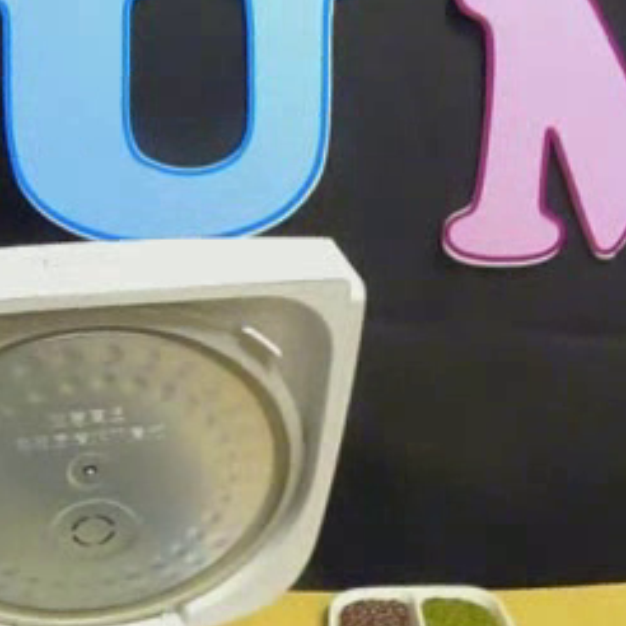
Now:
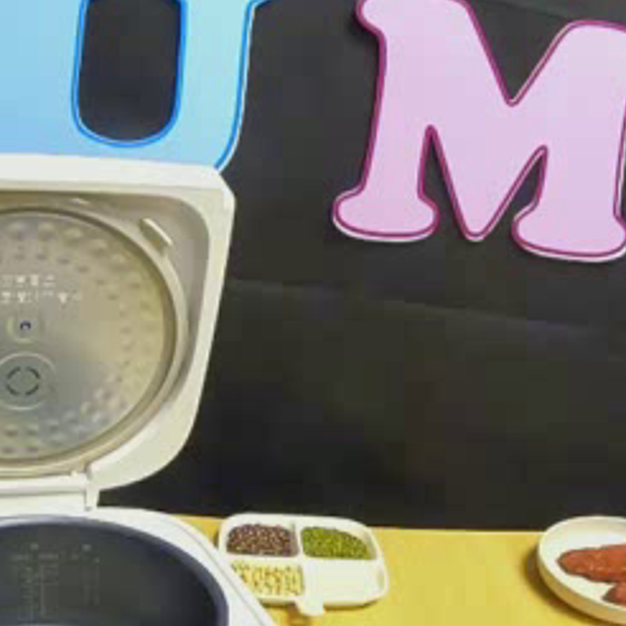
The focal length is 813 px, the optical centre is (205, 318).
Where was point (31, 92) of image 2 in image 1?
[75, 116]
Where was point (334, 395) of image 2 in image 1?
[455, 443]
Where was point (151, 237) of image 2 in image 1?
[250, 349]
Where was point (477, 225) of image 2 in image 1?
[607, 240]
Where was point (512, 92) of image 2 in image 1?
out of view
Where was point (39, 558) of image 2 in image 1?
out of view
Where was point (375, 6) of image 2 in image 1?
out of view
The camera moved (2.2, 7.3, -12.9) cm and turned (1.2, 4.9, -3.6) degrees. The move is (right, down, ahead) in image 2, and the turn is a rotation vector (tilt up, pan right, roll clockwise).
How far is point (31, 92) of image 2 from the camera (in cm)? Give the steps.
Same point in image 1: (75, 116)
Lens distortion: too large to triangulate
Depth by eye ≈ 77.8 cm
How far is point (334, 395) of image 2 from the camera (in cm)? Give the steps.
Same point in image 1: (455, 443)
Lens distortion: too large to triangulate
Depth by eye ≈ 88.4 cm
